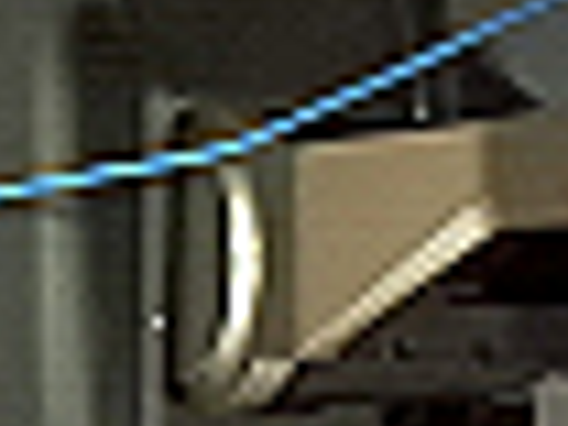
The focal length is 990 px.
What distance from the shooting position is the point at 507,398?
0.512m

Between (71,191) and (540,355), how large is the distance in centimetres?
19.2

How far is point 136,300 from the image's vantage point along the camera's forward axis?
39.5 centimetres

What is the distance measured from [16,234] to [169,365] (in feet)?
0.266

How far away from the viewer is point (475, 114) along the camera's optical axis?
0.535 m

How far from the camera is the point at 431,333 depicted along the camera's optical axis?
0.325 metres

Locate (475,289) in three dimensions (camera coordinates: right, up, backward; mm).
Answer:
(58, -24, -329)

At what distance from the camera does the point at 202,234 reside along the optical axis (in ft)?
1.237

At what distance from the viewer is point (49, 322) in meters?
0.391

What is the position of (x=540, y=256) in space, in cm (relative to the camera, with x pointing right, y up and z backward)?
(7.7, -1.3, -32.9)

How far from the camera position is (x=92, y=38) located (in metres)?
0.426

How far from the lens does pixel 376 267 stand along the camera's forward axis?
32.8 centimetres

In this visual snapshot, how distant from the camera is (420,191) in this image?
1.049ft

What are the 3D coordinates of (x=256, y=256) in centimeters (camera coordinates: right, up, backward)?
(-1.1, -1.6, -36.3)
